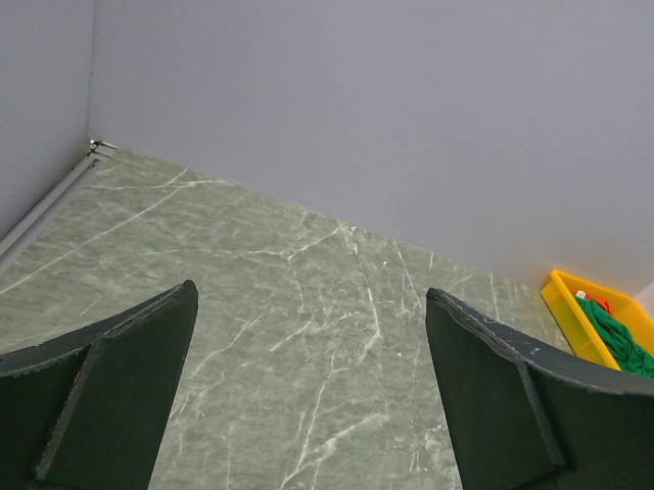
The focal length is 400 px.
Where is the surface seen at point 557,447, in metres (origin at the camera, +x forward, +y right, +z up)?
(0.065, 0.038, -0.033)

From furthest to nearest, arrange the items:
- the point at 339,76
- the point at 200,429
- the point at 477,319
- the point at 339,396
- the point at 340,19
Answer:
1. the point at 339,76
2. the point at 340,19
3. the point at 339,396
4. the point at 200,429
5. the point at 477,319

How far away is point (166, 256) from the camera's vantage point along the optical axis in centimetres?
54.7

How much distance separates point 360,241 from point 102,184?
0.44 m

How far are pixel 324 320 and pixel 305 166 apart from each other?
290mm

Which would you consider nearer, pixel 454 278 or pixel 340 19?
pixel 340 19

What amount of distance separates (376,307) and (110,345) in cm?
57.1

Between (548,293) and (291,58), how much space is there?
0.72 metres

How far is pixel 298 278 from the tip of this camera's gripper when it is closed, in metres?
0.47

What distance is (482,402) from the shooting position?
0.312 ft

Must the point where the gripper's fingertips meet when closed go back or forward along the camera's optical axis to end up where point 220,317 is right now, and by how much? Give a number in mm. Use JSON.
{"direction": "forward", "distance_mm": 359}

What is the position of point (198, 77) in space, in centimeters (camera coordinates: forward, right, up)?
(62.6, -20.0, 26.9)

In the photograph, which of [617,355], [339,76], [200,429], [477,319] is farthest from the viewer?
[617,355]

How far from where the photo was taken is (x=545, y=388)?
0.07 meters

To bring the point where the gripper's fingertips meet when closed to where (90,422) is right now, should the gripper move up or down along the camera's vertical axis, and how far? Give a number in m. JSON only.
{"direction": "down", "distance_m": 0.019}

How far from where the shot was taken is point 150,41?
59.5cm

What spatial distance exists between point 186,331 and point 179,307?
0.040 ft

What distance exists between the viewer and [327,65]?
2.017 ft

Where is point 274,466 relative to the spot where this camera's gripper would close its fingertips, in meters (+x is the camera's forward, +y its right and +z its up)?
(0.253, -0.046, -0.204)

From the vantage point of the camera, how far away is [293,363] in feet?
1.65

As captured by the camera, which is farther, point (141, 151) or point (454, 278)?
point (454, 278)

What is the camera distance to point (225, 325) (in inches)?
19.83

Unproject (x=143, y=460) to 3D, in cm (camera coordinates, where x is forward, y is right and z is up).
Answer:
(10.8, -5.0, -5.8)

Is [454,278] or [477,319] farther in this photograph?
[454,278]

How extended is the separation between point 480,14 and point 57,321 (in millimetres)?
674

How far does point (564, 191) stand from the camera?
0.75 m

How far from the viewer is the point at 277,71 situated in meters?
0.62
